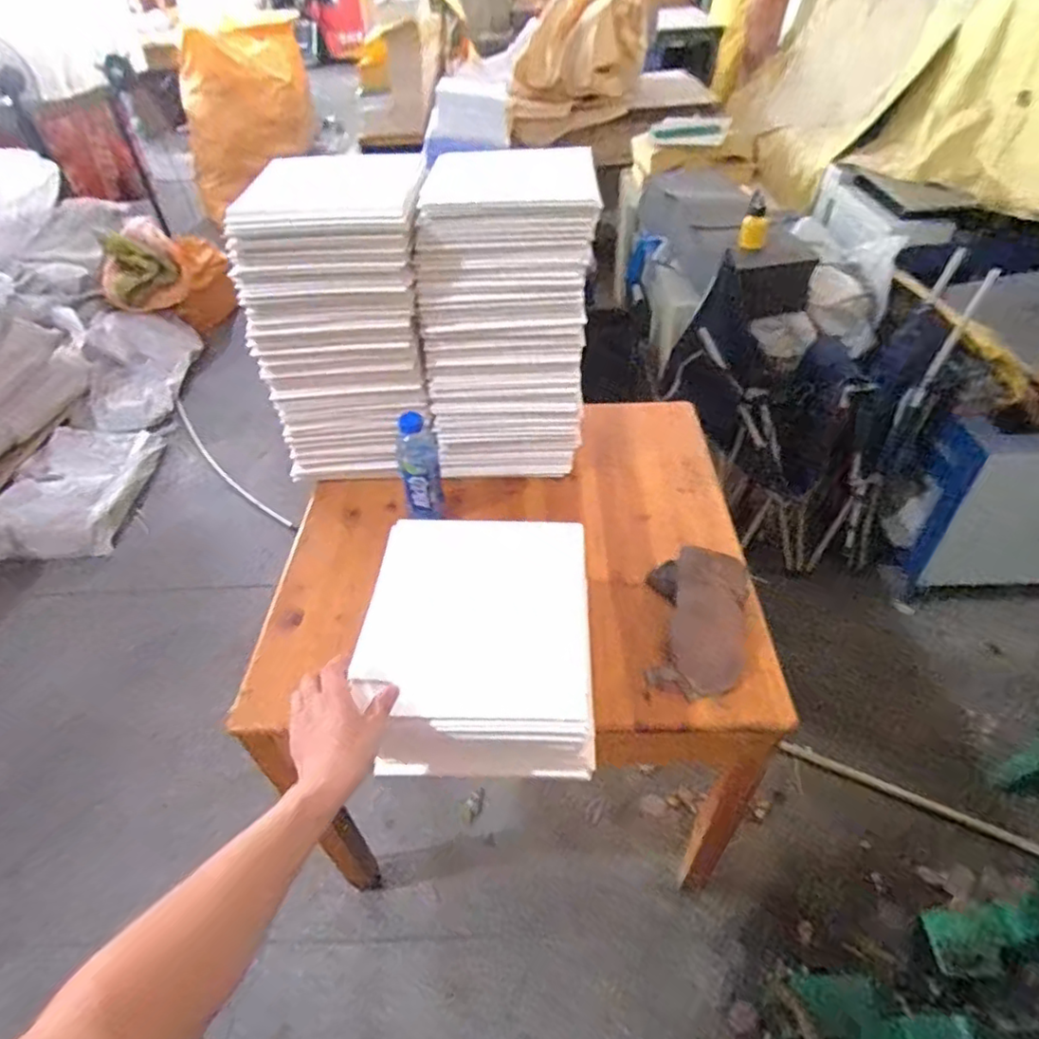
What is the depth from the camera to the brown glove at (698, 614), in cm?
91.5
